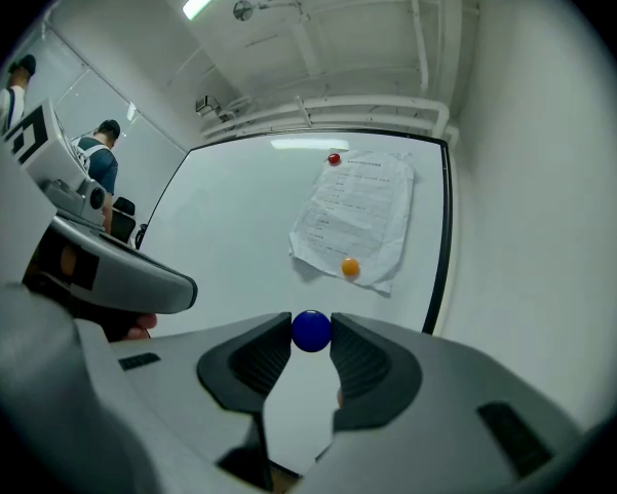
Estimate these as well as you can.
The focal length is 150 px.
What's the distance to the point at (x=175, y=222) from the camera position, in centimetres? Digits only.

49.9

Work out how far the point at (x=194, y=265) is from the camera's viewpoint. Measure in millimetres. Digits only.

391

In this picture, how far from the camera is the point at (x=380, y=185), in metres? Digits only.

0.292

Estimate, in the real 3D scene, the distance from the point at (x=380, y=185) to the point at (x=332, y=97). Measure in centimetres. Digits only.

155.4

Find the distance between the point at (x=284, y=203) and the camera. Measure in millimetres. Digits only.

351

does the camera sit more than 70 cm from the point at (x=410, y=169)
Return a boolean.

False

